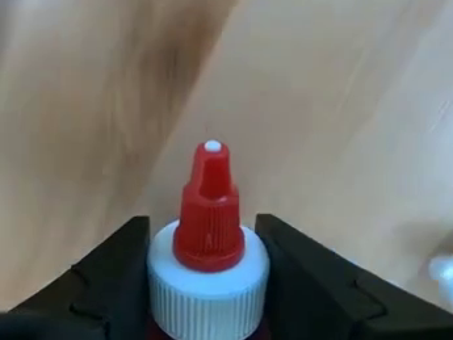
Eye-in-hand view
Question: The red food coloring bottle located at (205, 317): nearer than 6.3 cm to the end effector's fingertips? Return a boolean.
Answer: True

